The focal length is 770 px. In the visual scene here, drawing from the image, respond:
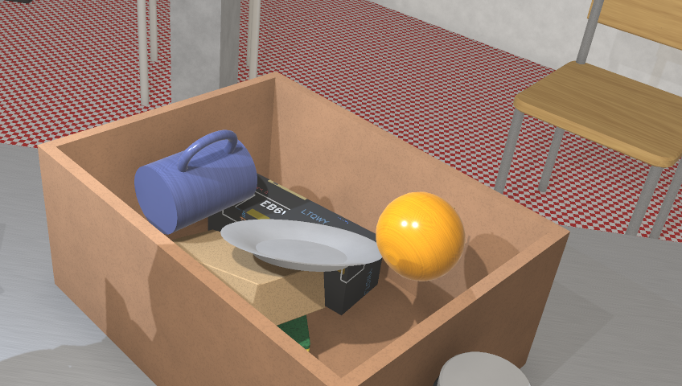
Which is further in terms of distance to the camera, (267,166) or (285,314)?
(267,166)

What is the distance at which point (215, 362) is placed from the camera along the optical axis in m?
0.61

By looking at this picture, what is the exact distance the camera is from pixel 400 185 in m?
0.81

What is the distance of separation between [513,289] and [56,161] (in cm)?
42.4

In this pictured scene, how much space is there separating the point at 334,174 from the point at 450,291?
0.19 m

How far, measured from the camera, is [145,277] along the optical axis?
65.1cm

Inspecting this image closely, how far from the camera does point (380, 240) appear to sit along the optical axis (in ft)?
2.23

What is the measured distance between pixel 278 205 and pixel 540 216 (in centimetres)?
29.4

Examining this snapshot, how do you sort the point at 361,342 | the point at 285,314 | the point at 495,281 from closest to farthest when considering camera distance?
the point at 495,281, the point at 285,314, the point at 361,342

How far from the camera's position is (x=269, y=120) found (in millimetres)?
925

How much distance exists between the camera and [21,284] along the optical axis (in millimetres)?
806

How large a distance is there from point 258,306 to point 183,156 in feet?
0.59

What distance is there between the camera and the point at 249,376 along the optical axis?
582 millimetres

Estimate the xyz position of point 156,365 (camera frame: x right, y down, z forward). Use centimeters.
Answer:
(-16.8, 15.7, 69.7)

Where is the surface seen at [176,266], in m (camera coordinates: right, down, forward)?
(-0.130, 0.058, 0.605)

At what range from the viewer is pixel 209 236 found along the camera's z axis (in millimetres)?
811

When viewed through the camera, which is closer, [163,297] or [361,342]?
[163,297]
